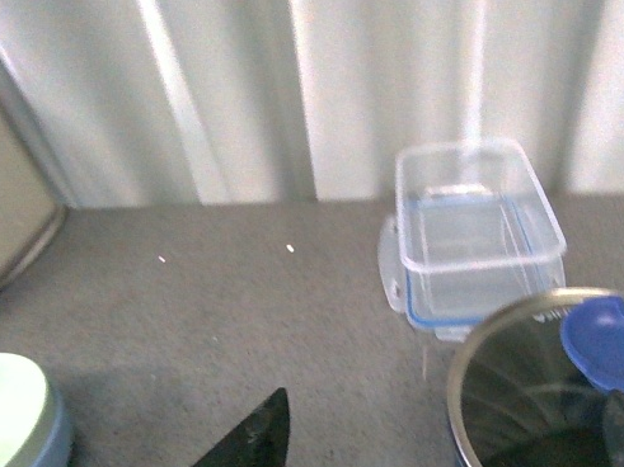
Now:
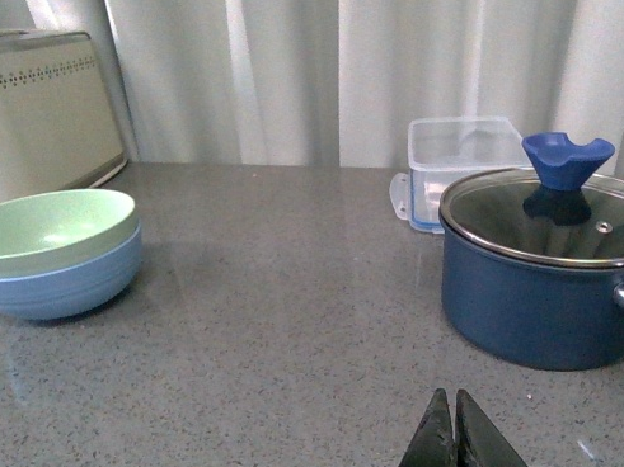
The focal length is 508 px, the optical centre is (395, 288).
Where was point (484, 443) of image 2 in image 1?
on the gripper
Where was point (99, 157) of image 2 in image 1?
[24, 227]
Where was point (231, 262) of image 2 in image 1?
[191, 405]
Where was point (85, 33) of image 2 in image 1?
out of view
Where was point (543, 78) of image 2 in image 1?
[562, 80]
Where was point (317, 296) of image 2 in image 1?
out of view
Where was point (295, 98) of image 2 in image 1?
[252, 125]
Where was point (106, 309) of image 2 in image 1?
out of view
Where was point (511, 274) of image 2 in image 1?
out of view
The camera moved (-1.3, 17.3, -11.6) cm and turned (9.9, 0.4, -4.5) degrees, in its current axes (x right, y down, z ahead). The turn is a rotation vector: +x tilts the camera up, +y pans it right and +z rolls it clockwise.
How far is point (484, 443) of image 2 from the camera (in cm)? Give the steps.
In image 1: it moves with the camera, so can't triangulate
Depth: about 8.2 cm
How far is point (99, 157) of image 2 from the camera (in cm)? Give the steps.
In image 1: (24, 227)
Lens distortion: small
Corrected for the turn = (24, 227) rotated by (-9.9, -0.4, 4.5) degrees = (25, 286)
Parallax in y = 286 - 157 = 129 px
Pixels from centre = 286 - 288 = -2 px
Depth = (focal length * move down - pixels from centre * move ahead) / parallax = (508 * 17.3 - (-2) * (-11.6)) / 129 = (8788.4 - 23.2) / 129 = 8765.2 / 129 = 67.9 cm
